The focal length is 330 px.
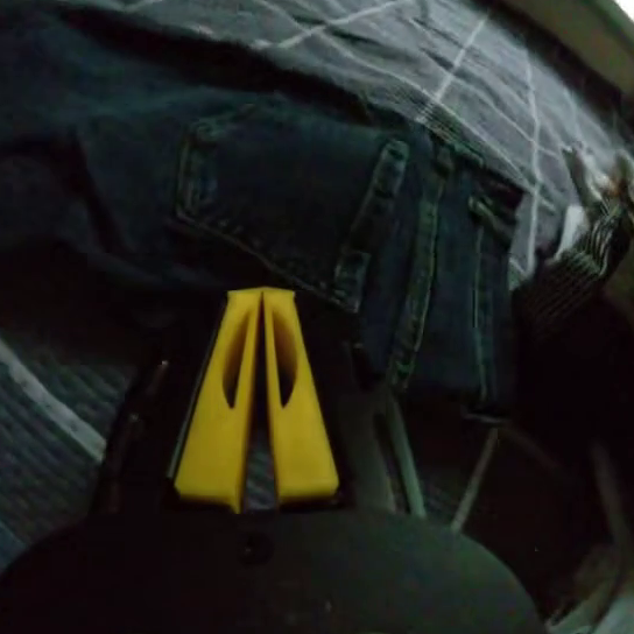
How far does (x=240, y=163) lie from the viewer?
0.279m

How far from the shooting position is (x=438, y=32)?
689 millimetres

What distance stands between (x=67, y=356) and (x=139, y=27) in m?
0.442

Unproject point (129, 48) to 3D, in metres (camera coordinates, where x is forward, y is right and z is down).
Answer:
(0.287, -0.230, -0.343)

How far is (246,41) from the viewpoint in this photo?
38.0 centimetres

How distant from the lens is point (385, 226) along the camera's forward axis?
0.959 ft

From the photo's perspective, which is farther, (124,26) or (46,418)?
(124,26)

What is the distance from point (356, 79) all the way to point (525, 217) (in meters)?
0.340

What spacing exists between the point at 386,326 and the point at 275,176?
6.55 inches

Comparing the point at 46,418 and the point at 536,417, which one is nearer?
the point at 46,418

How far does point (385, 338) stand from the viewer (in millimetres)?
259

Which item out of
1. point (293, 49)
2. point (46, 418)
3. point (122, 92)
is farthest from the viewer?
point (293, 49)

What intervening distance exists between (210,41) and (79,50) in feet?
0.577

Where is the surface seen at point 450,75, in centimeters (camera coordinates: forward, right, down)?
(57.4, 30.7, -51.7)

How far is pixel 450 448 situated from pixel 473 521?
0.282 feet

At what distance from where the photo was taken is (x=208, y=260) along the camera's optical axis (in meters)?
0.250

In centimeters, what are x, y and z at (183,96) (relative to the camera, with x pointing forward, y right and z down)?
(29.2, -14.2, -24.3)

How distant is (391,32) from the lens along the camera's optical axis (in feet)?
1.865

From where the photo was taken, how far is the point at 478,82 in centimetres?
61.9

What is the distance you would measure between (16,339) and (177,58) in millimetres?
371

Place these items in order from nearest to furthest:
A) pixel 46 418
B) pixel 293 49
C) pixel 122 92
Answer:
pixel 46 418, pixel 122 92, pixel 293 49

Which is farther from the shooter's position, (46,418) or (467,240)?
(467,240)

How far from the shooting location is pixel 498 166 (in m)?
0.484
